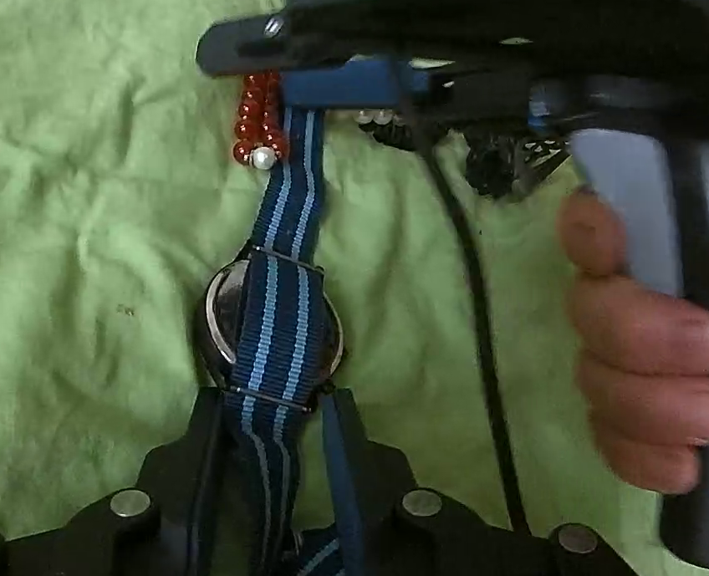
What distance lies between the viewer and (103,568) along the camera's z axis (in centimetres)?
5.8

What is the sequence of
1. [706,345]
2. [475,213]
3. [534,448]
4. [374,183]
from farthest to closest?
[475,213]
[374,183]
[534,448]
[706,345]

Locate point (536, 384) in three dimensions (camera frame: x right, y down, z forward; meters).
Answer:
(0.067, 0.035, 0.178)

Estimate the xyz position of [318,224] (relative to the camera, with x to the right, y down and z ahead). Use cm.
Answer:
(-1.1, -2.0, 16.1)

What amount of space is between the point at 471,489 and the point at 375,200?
10.5 cm

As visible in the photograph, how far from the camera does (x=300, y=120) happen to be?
18.2cm

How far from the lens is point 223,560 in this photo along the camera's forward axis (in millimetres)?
96

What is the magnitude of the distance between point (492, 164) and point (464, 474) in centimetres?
14.1

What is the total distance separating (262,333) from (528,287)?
0.128 meters

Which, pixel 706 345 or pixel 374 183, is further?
pixel 374 183

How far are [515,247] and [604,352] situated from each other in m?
0.113

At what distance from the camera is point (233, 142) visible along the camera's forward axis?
0.527ft

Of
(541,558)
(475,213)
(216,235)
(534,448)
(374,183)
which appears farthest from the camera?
(475,213)

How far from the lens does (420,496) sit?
8.5 centimetres

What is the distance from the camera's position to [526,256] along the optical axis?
0.219 m

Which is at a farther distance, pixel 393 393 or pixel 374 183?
pixel 374 183

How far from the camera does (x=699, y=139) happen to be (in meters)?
0.091

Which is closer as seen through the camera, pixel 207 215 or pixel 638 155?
pixel 638 155

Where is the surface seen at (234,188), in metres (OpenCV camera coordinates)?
(-0.036, -0.030, 0.151)

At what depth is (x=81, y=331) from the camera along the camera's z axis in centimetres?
10.2

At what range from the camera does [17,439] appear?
3.22 inches

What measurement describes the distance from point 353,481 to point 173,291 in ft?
0.212

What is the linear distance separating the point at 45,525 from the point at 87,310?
0.050 meters
